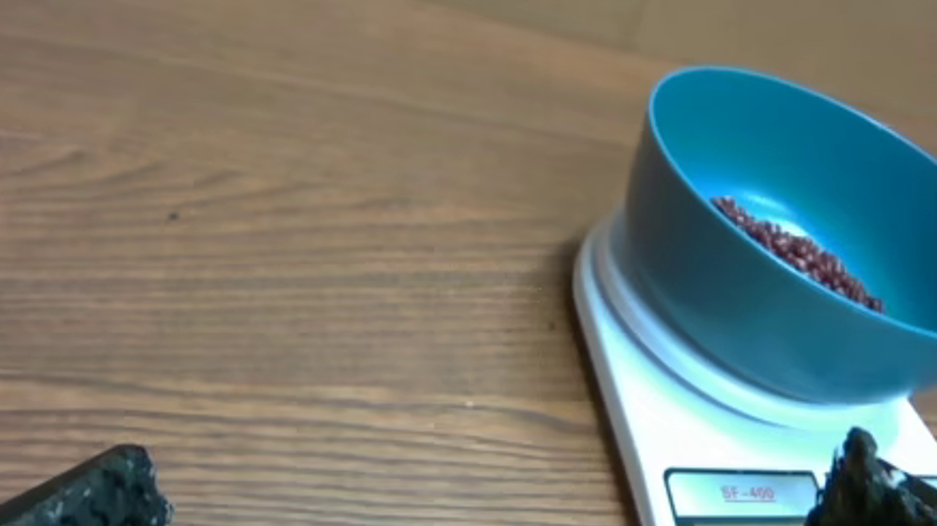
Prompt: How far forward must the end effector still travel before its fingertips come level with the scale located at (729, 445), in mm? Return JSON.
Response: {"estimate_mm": 133}

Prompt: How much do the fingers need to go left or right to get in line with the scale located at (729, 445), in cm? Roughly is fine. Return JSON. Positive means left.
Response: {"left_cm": -9}

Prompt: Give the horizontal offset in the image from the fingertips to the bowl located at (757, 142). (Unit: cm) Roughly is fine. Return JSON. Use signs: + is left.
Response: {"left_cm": -13}

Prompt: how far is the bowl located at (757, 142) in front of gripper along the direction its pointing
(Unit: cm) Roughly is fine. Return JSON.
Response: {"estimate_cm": 27}

